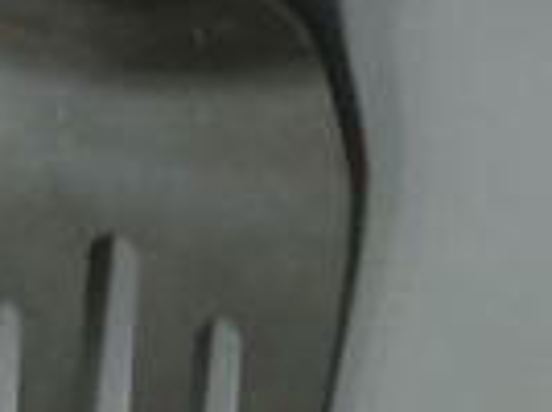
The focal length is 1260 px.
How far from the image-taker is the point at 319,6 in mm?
108

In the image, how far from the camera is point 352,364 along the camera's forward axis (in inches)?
4.90

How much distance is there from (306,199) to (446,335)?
0.073ft

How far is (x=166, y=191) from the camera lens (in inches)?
4.39

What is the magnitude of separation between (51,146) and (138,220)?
10 mm

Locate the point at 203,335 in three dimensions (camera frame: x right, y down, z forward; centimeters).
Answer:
(-0.7, 1.2, 12.1)

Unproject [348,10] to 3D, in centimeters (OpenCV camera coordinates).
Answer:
(0.6, -1.6, 10.8)

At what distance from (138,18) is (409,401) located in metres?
0.05

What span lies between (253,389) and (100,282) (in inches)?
0.72

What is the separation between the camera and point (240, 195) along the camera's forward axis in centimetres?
11.1

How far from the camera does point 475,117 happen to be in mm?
112

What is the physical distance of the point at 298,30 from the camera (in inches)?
4.09

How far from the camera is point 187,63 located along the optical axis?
0.10 metres

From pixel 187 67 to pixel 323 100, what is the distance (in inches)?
0.46

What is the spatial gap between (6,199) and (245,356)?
2.7cm

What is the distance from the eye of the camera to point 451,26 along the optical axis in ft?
0.36

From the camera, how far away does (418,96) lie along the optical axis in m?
0.11

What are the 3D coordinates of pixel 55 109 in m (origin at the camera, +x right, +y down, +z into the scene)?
(-0.019, -0.008, 0.108)
